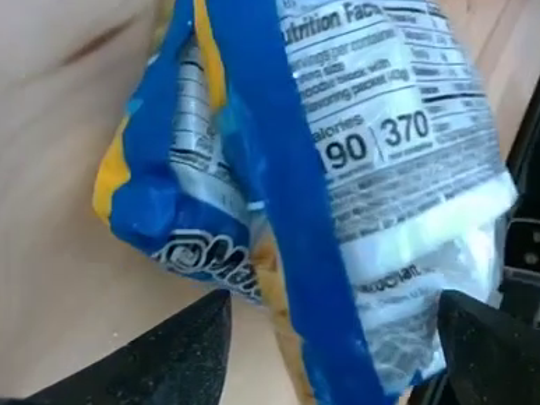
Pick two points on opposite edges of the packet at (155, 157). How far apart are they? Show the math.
Actual span: about 2.9 cm
Edge pixels: (98, 172), (221, 141)
Span in the image = sqrt((221 - 98)^2 + (172 - 141)^2) = 127 px
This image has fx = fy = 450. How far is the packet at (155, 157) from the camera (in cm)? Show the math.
Depth = focal length * actual span / span in the image = 450 * 2.9 / 127 = 10.3 cm
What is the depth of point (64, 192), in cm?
11.4
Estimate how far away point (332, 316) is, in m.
0.096
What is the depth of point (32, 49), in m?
0.105
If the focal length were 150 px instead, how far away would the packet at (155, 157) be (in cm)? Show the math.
Depth = focal length * actual span / span in the image = 150 * 2.9 / 127 = 3.4 cm
